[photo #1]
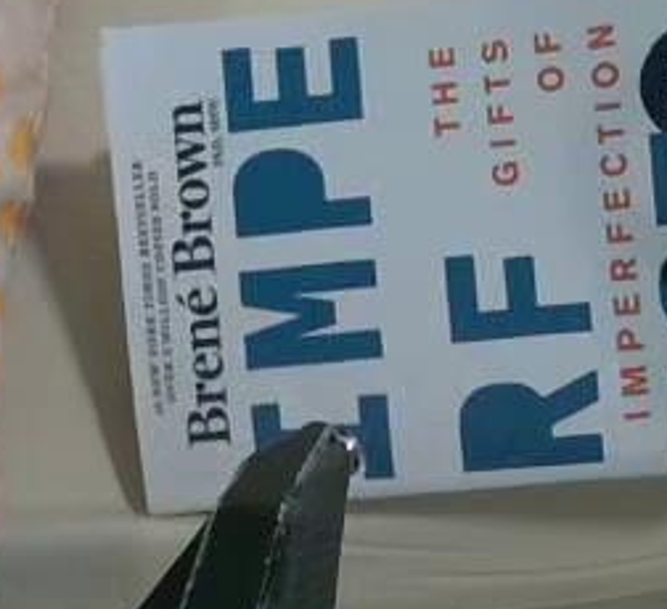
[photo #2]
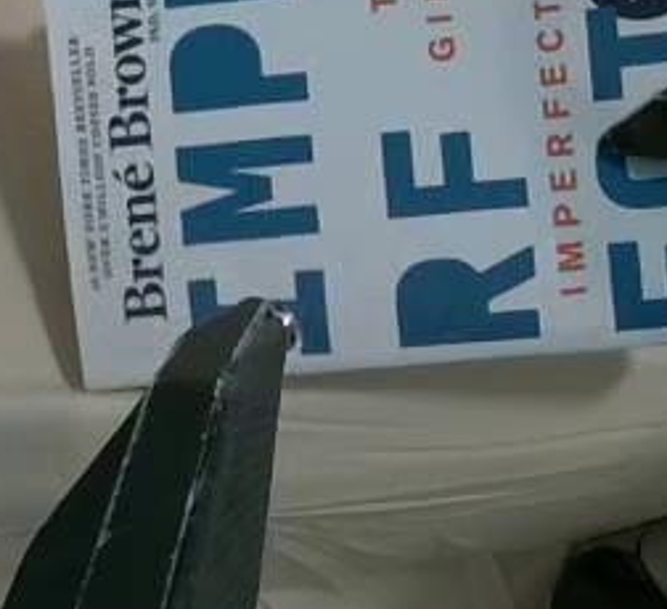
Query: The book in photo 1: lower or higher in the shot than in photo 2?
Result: lower
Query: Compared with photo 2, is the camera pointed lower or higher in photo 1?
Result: higher
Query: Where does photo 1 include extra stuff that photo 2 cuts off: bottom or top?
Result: top
